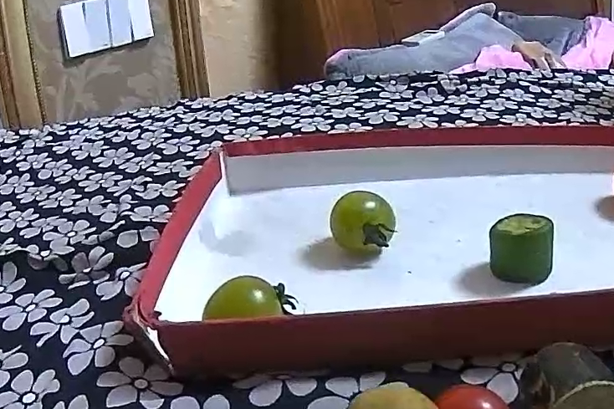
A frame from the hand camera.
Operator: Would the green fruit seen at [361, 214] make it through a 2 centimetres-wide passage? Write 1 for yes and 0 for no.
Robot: 0
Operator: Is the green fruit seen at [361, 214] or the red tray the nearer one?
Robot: Going with the green fruit.
